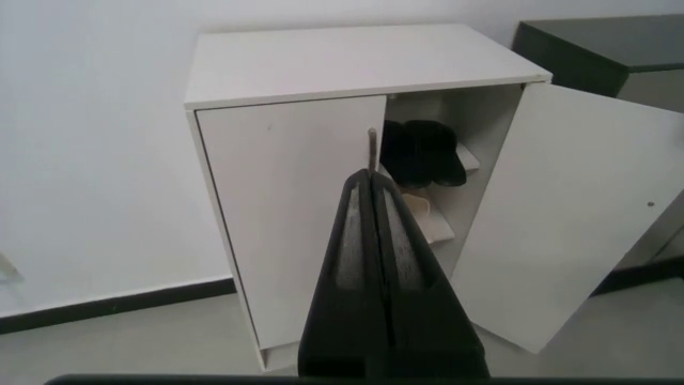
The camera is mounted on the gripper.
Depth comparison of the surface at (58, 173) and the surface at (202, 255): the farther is the surface at (202, 255).
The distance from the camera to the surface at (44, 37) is 0.593m.
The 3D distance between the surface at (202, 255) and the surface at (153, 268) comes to 0.142m.
